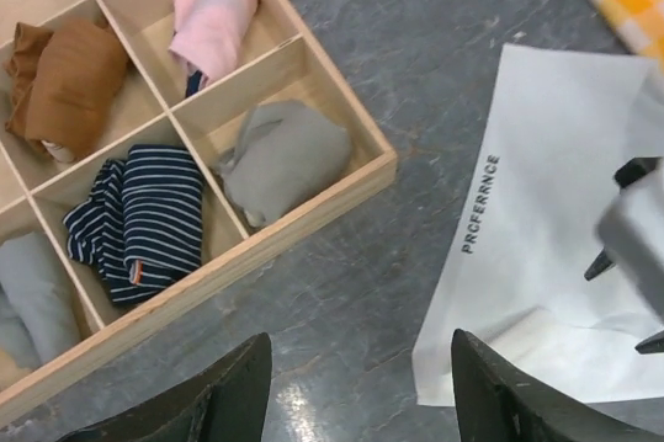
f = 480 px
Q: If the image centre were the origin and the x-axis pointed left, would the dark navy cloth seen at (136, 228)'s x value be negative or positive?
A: Positive.
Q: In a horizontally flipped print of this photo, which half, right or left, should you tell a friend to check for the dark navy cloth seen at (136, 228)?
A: Right.
